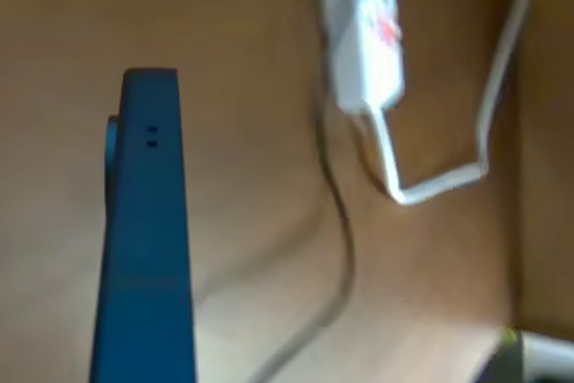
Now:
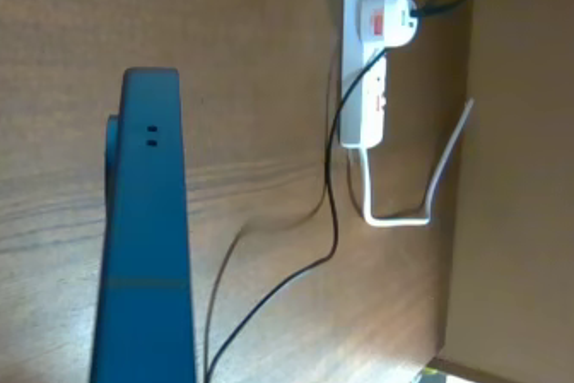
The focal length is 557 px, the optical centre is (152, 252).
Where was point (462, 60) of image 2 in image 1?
out of view
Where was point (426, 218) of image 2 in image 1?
[480, 162]
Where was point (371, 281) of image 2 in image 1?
[415, 270]
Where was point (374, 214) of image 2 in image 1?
[405, 183]
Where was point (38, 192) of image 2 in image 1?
out of view
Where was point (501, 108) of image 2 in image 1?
out of view
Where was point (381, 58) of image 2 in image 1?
out of view
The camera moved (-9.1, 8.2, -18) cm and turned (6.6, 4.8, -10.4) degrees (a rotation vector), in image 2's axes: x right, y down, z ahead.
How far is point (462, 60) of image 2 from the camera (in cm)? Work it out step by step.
In image 1: out of view, so can't triangulate
Depth by eye ≈ 83.5 cm
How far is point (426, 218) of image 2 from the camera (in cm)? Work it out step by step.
In image 1: (480, 162)
Lens distortion: small
Without the rotation = (480, 162) rotated by (-6.6, -4.8, 10.4) degrees = (423, 282)
Disparity in y = 282 − 218 = 64 px
Pixels from centre = 282 − 252 = 30 px
Depth = (focal length × move down − pixels from centre × move ahead) / disparity = (557 × 8.2 − 30 × (-18)) / 64 = (4567.4 − (-540)) / 64 = 5107.4 / 64 = 79.8 cm
